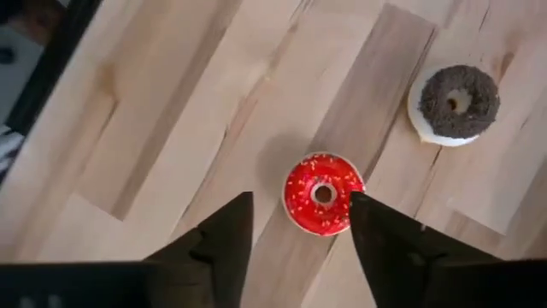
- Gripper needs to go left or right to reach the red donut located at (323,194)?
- right
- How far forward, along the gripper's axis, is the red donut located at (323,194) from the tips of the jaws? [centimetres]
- approx. 6.1 centimetres
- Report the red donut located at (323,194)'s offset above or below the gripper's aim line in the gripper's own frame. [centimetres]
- 3.0 centimetres down
